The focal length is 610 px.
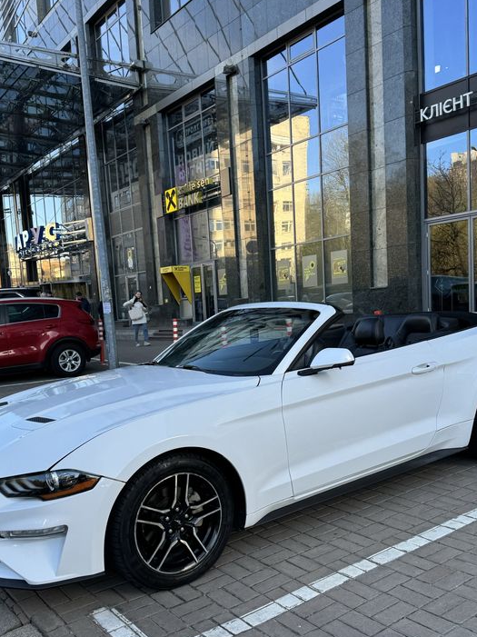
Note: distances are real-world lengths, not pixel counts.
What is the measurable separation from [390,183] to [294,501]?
528 inches

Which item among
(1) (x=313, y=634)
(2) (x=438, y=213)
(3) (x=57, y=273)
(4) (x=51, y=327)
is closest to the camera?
(1) (x=313, y=634)

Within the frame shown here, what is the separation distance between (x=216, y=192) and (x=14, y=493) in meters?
20.4

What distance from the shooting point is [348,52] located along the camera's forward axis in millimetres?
16811

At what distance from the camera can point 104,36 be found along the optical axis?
29807mm

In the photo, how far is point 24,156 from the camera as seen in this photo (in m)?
32.8

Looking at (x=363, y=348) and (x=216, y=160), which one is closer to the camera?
(x=363, y=348)

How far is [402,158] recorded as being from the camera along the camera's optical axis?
15.6m

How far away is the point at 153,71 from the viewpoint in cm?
2551

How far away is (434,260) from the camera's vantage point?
15.6m

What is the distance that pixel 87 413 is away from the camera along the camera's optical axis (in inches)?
132

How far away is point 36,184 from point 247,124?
20478 millimetres

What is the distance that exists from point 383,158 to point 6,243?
112ft

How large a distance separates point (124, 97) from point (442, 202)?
16.3 m

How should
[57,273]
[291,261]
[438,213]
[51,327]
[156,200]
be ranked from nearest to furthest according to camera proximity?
[51,327], [438,213], [291,261], [156,200], [57,273]

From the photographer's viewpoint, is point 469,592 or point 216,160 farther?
point 216,160

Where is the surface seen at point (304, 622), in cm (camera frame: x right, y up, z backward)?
(32, -148, -288)

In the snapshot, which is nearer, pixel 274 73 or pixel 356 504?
pixel 356 504

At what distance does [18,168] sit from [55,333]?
84.4 feet

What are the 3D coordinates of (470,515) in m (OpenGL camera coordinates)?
(1.56, -1.33, -4.05)

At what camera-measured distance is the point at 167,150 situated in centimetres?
2557

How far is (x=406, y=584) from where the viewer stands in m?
3.15

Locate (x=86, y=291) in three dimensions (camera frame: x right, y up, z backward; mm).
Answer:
(-8010, 1402, -32597)
